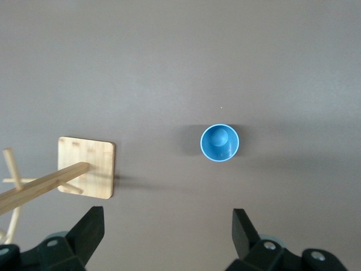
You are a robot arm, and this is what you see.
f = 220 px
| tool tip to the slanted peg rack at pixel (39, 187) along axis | 25.3 cm. |
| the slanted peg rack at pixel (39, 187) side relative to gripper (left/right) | Left. |
